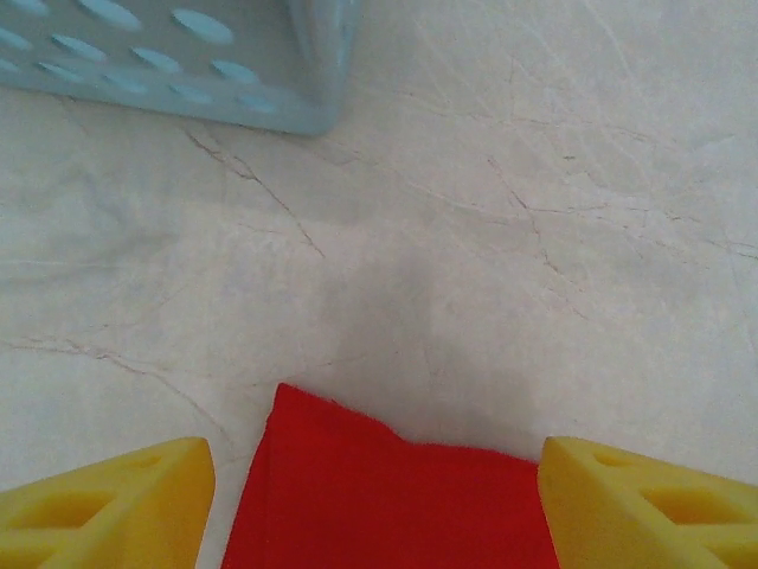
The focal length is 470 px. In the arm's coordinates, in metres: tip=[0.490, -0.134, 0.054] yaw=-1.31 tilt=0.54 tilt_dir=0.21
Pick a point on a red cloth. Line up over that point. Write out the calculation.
Red cloth: at (340, 494)
Where the gripper would land: (371, 430)
Gap right in the picture ≈ -0.009 m
Gap up in the picture ≈ -0.016 m
Picture right, in the arm's axes = (cos(yaw), sin(yaw)) = (cos(-1.31), sin(-1.31)) = (0.258, -0.966)
Picture up, in the arm's axes = (-sin(yaw), cos(yaw)) = (0.966, 0.258)
Move = gap right × picture right + gap up × picture up = -0.009 × (0.258, -0.966) + (-0.016) × (0.966, 0.258) = (-0.018, 0.005) m
New position = tip + move = (0.490, -0.134) + (-0.018, 0.005) = (0.472, -0.129) m
Length of the move = √((-0.018)² + 0.005²) = 0.019 m
Lined up to begin with (within 0.02 m)? 0.019 < 0.02, so yes
